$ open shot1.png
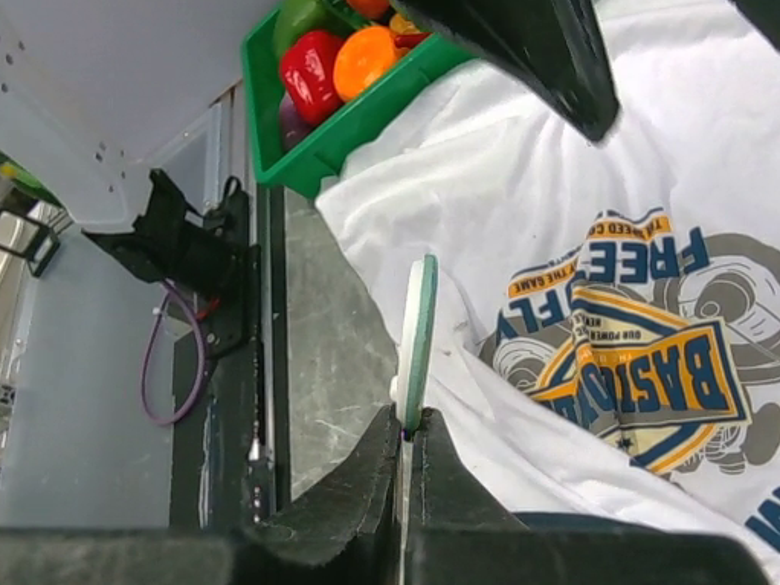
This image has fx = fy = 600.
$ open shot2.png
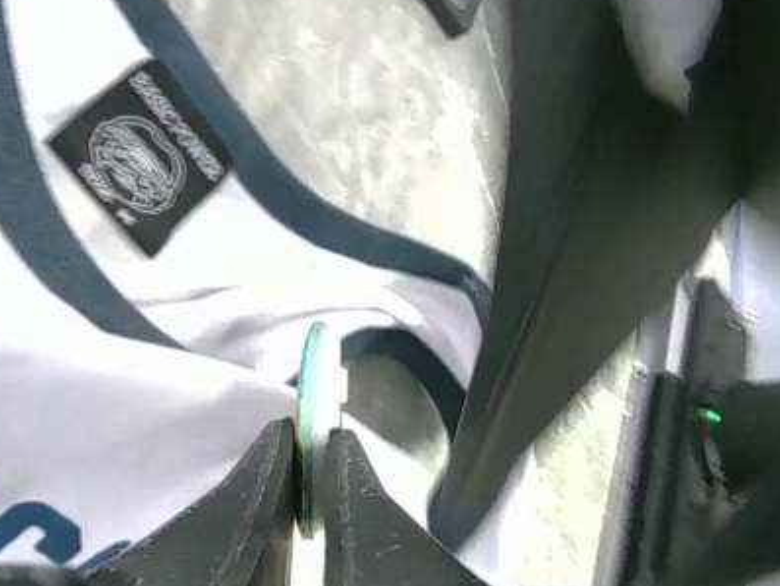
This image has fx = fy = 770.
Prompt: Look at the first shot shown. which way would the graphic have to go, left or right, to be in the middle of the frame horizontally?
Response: Left

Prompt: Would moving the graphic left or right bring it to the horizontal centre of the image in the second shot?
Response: Right

